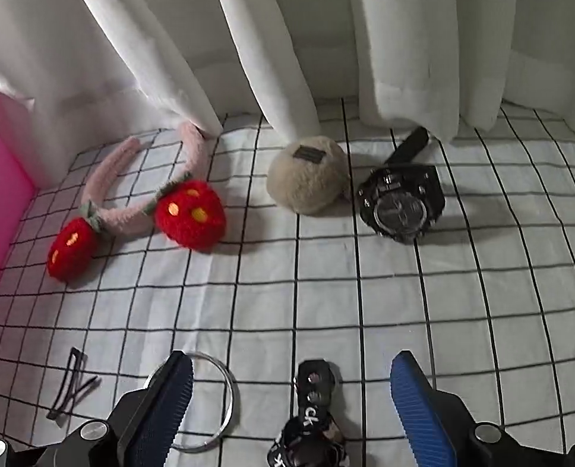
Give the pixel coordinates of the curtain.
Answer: (290,0)
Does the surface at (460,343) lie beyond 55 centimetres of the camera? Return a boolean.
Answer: False
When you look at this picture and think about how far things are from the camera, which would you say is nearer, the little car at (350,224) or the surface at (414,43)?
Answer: I'd need a view that shows the little car, and this one doesn't.
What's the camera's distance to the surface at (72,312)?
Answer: The camera is separated from the surface at (72,312) by 30.0 centimetres.
